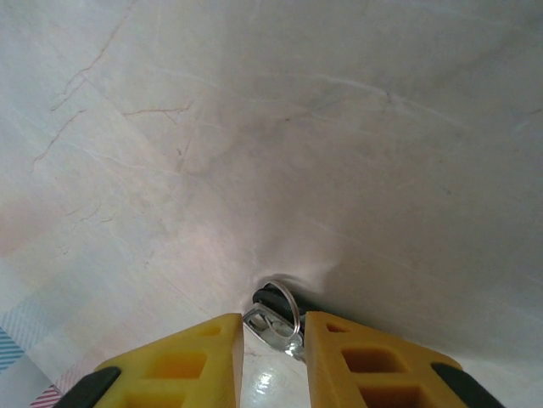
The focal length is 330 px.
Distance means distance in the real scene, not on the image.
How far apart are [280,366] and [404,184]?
9.6 centimetres

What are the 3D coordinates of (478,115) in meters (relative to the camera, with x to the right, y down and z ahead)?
(0.034, -0.014, 0.053)

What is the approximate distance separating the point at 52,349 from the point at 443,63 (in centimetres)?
50.8

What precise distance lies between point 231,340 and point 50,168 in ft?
0.388

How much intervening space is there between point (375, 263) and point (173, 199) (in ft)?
0.212

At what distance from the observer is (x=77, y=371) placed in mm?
398

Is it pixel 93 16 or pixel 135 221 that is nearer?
pixel 93 16

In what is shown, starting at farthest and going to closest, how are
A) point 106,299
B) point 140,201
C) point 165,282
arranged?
point 106,299, point 165,282, point 140,201

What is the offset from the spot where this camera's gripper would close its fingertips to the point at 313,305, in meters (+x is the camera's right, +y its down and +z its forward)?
(0.012, -0.005, 0.007)

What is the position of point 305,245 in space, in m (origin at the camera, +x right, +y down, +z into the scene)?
(0.010, 0.011, 0.088)

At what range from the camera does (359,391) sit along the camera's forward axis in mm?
57

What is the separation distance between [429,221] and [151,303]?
140 mm

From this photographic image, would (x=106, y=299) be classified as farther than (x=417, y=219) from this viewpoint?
Yes

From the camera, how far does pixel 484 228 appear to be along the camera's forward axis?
6.2 centimetres

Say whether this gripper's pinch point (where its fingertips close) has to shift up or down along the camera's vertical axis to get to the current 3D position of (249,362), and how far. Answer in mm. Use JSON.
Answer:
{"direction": "down", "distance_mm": 32}

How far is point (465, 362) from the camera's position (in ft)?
0.265

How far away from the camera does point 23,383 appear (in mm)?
622

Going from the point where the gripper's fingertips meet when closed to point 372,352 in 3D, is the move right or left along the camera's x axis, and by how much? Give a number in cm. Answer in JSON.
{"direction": "right", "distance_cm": 2.1}

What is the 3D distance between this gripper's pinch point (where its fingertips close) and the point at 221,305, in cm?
4.1

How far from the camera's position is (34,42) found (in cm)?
10.2

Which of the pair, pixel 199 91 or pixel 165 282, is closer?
pixel 199 91

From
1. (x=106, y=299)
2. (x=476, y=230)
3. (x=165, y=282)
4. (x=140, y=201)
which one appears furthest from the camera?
(x=106, y=299)

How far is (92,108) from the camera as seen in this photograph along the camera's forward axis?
0.104 metres

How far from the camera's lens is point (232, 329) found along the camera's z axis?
7.9 cm

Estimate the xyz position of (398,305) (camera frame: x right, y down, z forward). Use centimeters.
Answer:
(3.2, 2.5, 8.2)

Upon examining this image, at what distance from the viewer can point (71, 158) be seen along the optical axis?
12.8 cm
